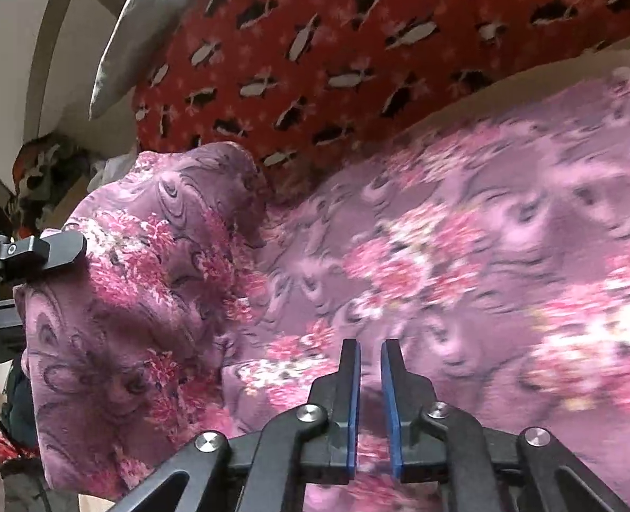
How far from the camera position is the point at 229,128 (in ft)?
1.279

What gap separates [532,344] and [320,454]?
0.069m

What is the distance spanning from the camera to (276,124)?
369mm

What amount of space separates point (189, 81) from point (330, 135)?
0.646 ft

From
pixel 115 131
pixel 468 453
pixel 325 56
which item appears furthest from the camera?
pixel 115 131

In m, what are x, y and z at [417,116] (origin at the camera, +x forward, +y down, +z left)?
(0.310, -0.149, -0.104)

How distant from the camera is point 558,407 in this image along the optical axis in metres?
0.066

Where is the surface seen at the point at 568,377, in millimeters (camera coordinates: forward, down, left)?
(67, 35, -71)

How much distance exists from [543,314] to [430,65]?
0.273 meters

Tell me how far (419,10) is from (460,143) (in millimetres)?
165

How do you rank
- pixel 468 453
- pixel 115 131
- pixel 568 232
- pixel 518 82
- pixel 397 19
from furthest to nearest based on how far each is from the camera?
pixel 115 131, pixel 397 19, pixel 518 82, pixel 568 232, pixel 468 453

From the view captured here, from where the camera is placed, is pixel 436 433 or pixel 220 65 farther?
pixel 220 65

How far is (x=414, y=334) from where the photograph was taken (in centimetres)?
11.5

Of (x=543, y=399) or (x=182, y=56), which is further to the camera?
(x=182, y=56)

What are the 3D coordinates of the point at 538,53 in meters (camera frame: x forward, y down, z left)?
(0.205, -0.193, -0.198)

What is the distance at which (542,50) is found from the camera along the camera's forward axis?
0.659ft

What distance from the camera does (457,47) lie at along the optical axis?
0.777 feet

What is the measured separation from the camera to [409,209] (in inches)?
6.49

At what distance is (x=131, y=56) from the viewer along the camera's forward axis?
1.031ft

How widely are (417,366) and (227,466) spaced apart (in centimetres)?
7.3

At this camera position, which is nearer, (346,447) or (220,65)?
(346,447)

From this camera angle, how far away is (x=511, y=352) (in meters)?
0.084

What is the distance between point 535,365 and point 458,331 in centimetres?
3.1
